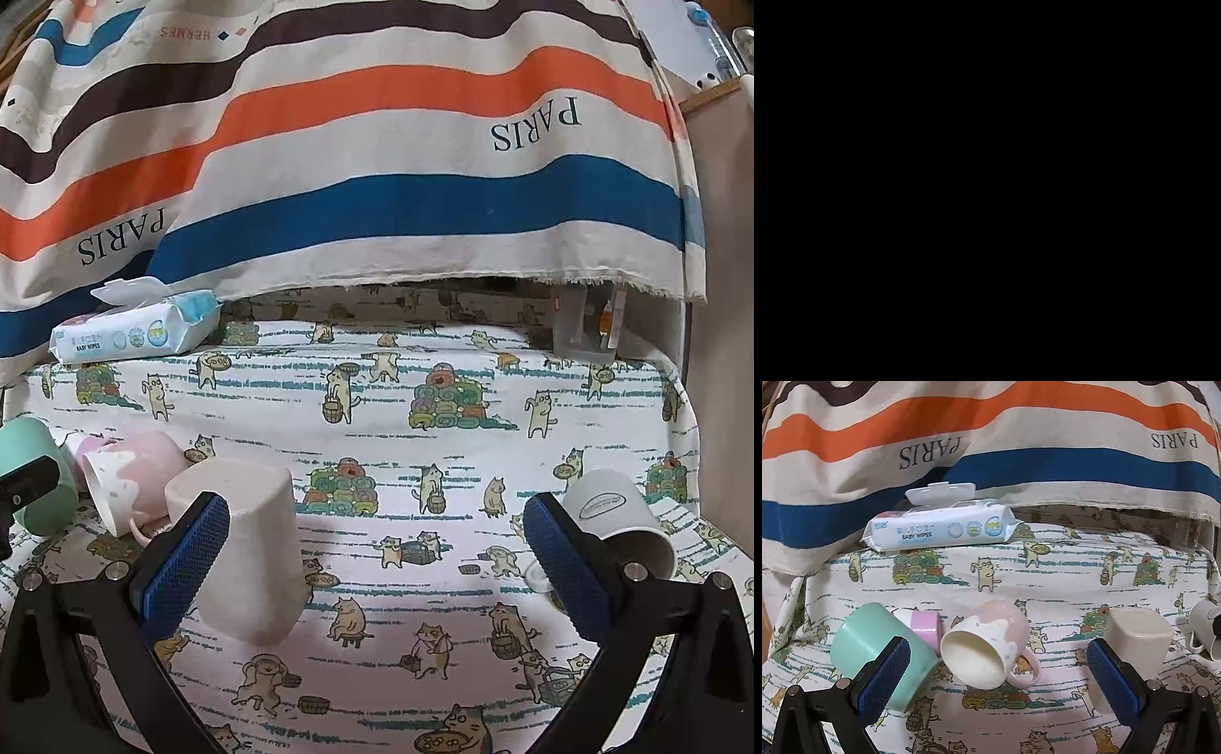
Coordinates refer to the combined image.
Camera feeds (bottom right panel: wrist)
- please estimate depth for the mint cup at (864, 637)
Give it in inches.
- Maybe 6.2 in.
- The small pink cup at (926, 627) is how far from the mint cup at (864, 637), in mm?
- Close to 102 mm.
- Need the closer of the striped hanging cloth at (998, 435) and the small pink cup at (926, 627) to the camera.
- Pretty sure it's the small pink cup.
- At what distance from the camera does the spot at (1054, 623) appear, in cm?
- Roughly 32.8 cm from the viewpoint.
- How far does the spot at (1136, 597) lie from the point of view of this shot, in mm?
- 329 mm or so.
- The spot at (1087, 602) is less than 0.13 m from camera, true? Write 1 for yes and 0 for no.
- 0
